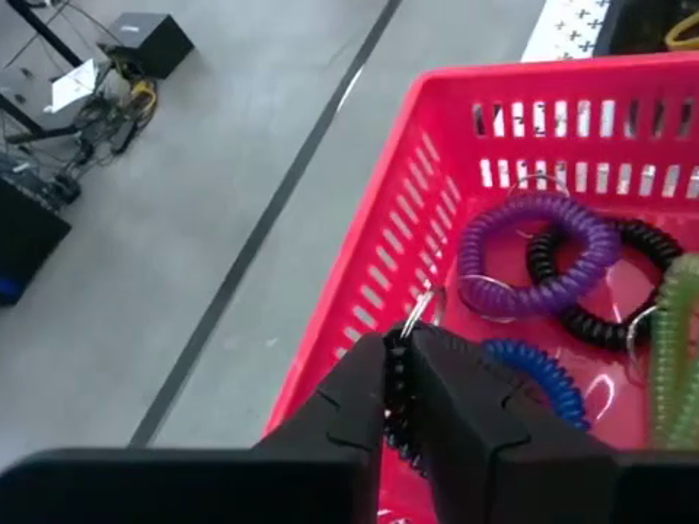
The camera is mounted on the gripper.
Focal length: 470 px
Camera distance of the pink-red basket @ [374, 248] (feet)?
~0.5 ft
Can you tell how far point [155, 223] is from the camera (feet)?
~6.6 ft
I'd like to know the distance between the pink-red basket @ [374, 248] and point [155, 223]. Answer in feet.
~6.7 ft
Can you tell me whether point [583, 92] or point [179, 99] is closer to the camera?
Point [583, 92]
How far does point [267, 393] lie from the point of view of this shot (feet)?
~4.4 ft
